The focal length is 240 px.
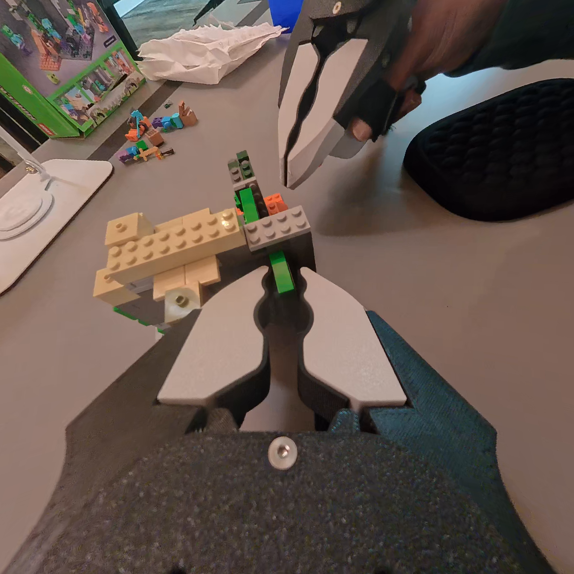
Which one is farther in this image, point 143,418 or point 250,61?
point 250,61

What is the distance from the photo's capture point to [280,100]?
18.6 centimetres

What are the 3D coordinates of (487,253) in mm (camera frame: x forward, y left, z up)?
(183, -152, 26)

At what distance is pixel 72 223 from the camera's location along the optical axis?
0.299 m

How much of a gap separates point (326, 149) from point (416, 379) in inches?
6.26

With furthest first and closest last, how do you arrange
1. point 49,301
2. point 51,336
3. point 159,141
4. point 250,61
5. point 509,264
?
point 250,61 > point 159,141 > point 49,301 > point 51,336 > point 509,264

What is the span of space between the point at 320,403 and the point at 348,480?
25 millimetres

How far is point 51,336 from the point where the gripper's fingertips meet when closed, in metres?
0.236

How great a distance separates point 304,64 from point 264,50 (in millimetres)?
394

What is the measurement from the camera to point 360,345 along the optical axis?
0.079m

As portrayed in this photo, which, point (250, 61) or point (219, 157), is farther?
point (250, 61)

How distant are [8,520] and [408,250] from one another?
0.338 meters

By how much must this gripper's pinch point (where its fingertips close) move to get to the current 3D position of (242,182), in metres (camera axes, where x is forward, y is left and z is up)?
(0.014, 0.028, 0.059)

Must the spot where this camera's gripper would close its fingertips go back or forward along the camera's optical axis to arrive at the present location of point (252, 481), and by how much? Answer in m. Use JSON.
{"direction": "back", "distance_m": 0.099}

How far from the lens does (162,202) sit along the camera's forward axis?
0.287 metres

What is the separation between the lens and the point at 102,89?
1.359 feet

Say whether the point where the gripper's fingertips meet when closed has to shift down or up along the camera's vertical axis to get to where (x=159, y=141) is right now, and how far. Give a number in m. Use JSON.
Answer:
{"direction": "up", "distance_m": 0.200}

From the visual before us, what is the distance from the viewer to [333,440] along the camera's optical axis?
5.1 centimetres

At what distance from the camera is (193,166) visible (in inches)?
12.20

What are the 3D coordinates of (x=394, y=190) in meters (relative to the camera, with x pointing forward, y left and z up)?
(0.229, -0.103, 0.091)

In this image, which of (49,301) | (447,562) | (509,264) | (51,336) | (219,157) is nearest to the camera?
(447,562)

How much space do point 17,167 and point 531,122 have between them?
2.272 ft

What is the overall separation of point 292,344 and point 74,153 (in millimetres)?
480

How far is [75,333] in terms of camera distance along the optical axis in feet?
0.719

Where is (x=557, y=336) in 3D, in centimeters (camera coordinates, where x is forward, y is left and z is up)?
(15.0, -16.8, -3.1)

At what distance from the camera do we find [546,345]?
14.9cm

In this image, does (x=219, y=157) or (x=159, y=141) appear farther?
(x=159, y=141)
